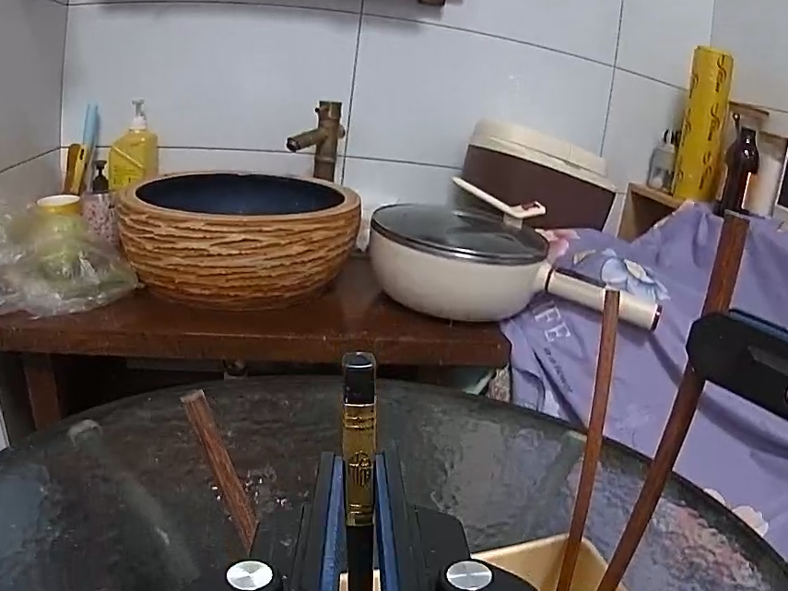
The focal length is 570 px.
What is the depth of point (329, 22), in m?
1.009
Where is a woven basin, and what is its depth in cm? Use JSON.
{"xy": [212, 239], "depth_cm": 71.3}
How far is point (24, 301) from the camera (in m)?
0.716
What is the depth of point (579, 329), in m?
0.813
